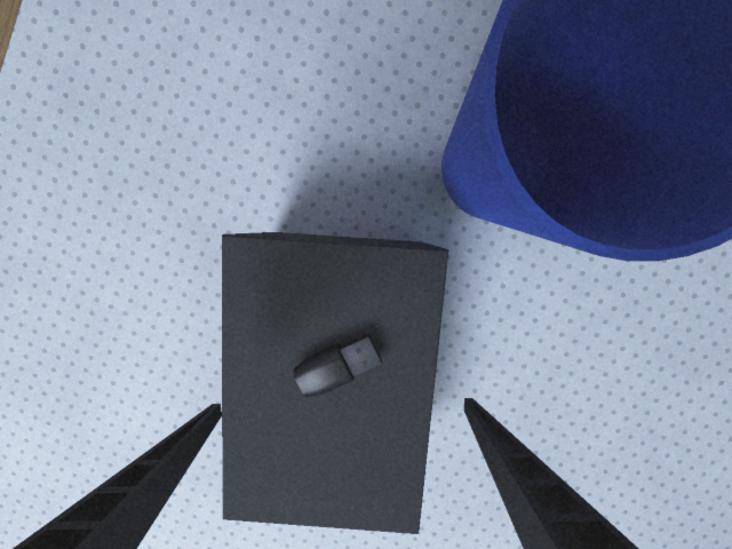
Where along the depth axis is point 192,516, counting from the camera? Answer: Depth: 21.2 centimeters.
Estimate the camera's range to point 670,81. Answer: It's 10.6 centimeters away.
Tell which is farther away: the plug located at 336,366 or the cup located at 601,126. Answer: The farther one is the cup.
